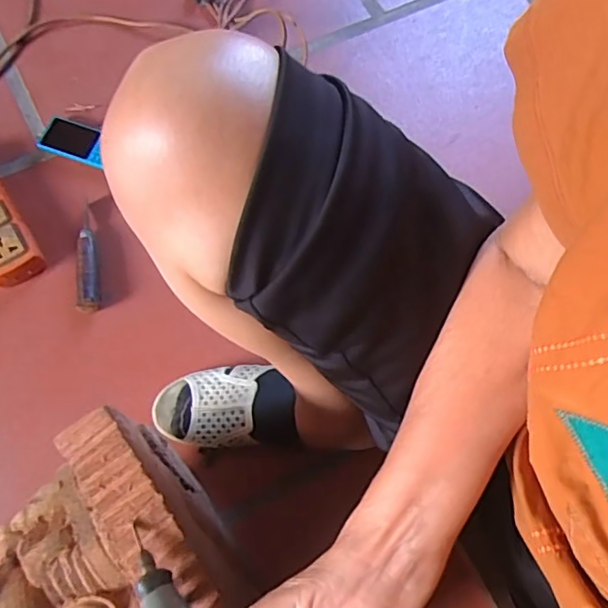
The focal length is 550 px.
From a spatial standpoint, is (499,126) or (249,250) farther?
(499,126)

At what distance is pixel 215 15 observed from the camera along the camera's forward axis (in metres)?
0.806

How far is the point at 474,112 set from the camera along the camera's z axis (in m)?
0.774

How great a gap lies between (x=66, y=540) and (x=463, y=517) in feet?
0.909

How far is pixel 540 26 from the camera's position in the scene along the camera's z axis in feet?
0.841

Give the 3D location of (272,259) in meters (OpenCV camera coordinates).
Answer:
(-0.015, -0.021, 0.262)

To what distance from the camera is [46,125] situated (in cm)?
72.9

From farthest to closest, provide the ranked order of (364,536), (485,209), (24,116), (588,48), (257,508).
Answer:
(24,116)
(257,508)
(485,209)
(364,536)
(588,48)

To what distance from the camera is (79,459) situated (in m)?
0.391

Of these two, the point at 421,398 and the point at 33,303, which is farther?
the point at 33,303

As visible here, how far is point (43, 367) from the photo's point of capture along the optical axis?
0.638 metres

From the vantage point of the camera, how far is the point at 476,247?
0.339 m

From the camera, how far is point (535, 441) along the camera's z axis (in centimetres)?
27.8

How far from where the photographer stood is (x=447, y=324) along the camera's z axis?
1.077ft

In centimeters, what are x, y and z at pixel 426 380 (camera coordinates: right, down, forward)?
(7.3, 4.6, 32.8)

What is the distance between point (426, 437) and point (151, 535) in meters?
0.202

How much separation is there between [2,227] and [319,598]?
56.3cm

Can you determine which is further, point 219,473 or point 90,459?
point 219,473

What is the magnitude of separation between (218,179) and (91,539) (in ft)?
0.934

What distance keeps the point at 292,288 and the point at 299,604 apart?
0.556 ft

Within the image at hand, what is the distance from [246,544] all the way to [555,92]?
522 millimetres

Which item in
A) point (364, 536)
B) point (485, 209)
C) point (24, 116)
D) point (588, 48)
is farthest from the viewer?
point (24, 116)

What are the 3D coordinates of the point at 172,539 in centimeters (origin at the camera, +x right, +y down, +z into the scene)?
(-9.0, 16.1, 37.4)
